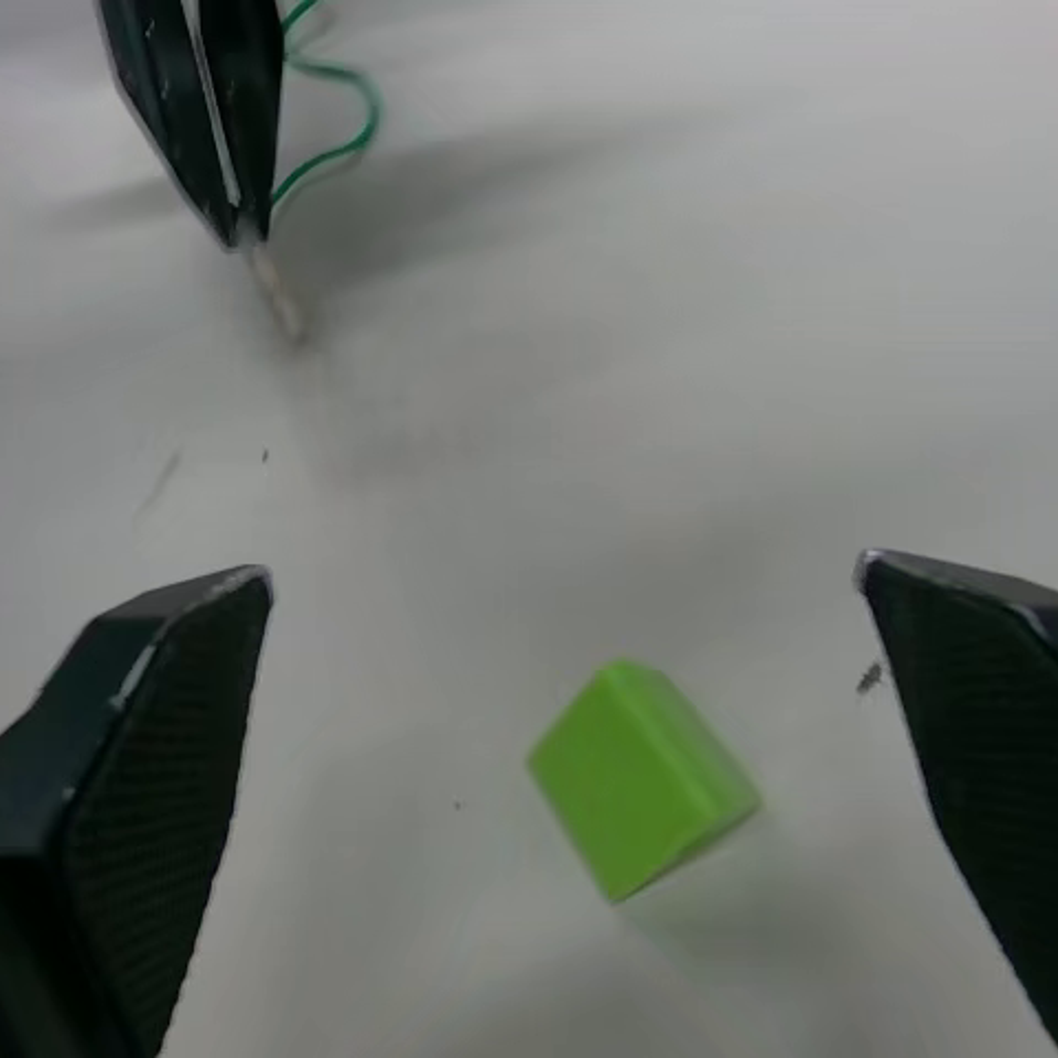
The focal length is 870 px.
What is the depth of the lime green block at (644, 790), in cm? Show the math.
Actual size: about 2.8 cm
Endpoints: (580, 698), (691, 856)
Apparent size = sqrt((691 - 580)^2 + (856 - 698)^2) = 193 px
Depth = focal length * actual size / apparent size = 870 * 2.8 / 193 = 12.6 cm
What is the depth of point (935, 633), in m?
0.087
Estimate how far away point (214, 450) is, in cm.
19.9
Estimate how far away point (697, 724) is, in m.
0.154
